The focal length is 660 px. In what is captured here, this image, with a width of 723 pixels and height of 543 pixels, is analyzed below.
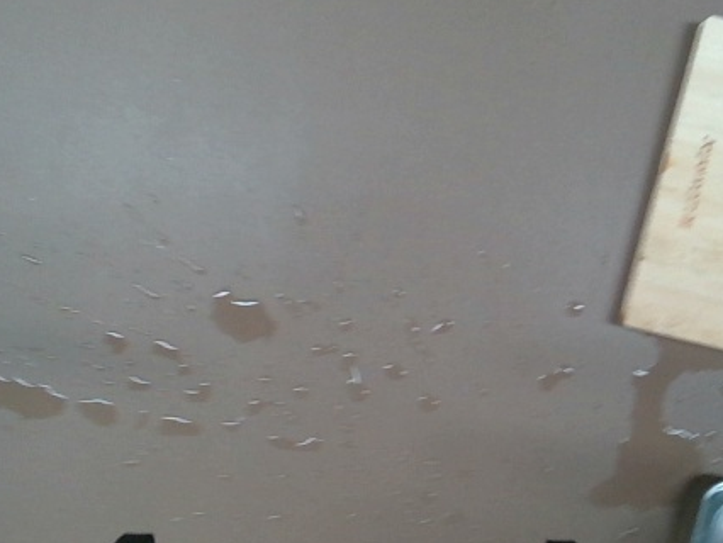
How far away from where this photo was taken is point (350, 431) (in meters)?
0.539

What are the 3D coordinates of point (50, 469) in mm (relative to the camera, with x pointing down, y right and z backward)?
(169, -265, -557)

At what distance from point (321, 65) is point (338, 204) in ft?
0.355

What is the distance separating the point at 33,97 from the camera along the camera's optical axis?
546mm

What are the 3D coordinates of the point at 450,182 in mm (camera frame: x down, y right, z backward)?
(-70, 71, -526)

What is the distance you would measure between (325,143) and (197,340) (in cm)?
19.0

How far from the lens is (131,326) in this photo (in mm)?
548

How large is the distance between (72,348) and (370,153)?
0.964 ft

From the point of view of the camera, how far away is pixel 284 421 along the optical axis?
1.778 feet

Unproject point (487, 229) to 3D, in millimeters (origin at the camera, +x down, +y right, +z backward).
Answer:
(-32, 101, -525)

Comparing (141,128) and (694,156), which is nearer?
(694,156)

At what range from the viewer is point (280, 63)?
53.2 centimetres

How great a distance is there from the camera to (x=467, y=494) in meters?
0.534

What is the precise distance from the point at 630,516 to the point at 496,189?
295 mm

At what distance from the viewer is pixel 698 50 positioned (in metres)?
0.501

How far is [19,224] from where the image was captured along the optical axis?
0.551 m

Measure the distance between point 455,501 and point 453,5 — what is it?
1.303 ft

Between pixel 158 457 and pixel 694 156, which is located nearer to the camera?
pixel 694 156

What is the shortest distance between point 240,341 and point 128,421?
11.8cm

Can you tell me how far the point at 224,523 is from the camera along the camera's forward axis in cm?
54.8
